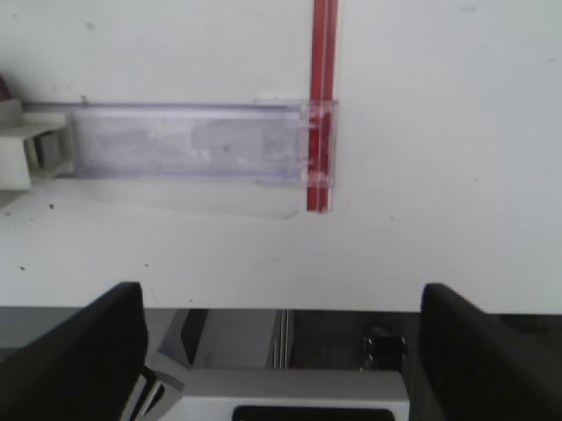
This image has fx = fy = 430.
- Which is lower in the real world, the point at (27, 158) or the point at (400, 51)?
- Of the point at (27, 158) and the point at (400, 51), the point at (400, 51) is lower.
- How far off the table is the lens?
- The camera is 194 mm above the table.
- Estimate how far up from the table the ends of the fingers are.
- The tool tip's height over the table is 92 mm.
